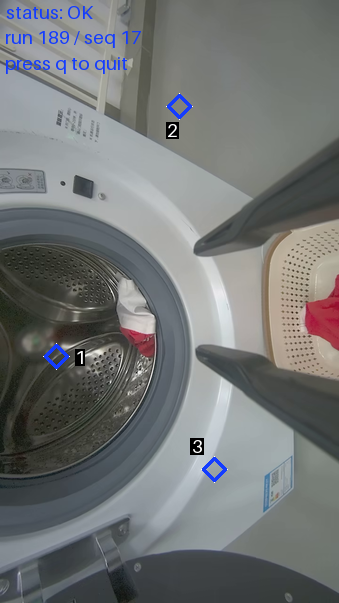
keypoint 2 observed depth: 1025 millimeters.
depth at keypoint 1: 546 millimeters.
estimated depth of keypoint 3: 336 millimeters.
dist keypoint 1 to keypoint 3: 427 millimeters.
